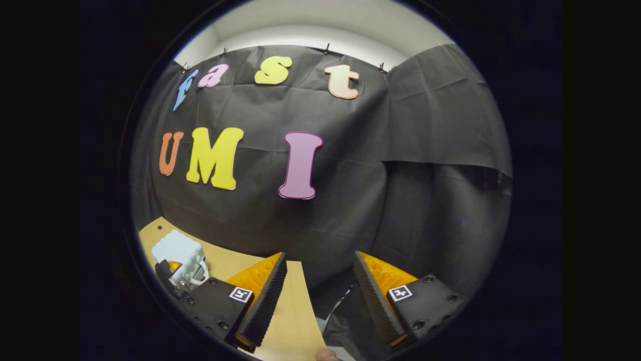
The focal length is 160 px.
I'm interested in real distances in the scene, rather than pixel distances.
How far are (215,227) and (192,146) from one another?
479 mm

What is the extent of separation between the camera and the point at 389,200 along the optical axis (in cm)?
79.4

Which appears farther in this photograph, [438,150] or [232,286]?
[438,150]

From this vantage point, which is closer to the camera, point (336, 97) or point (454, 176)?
point (454, 176)

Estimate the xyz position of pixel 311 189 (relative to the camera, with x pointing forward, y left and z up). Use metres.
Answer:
(0.702, 0.023, 0.029)

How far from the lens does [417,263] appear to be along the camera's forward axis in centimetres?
56.1

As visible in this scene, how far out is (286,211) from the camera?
0.723m

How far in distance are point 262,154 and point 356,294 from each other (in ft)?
3.316

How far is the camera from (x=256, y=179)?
0.677 metres

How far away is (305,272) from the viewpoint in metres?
0.789

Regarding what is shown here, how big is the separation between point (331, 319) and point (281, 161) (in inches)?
49.01

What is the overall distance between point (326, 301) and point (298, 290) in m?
0.468

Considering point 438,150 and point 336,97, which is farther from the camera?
point 336,97

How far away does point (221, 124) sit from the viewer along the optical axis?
629 millimetres

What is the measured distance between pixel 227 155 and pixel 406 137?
2.816 ft

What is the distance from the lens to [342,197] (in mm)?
769

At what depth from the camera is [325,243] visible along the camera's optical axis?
78.0cm

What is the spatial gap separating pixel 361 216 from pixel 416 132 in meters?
0.544

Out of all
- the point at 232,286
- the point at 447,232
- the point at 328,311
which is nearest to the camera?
the point at 232,286

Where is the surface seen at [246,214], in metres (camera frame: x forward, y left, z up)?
(0.699, 0.322, -0.096)

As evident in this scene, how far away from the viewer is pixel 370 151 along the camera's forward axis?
78.0cm

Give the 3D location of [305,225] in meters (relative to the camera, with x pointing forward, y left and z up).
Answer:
(0.750, 0.055, -0.158)

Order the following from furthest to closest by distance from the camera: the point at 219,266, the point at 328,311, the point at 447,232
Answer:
the point at 328,311 > the point at 219,266 > the point at 447,232
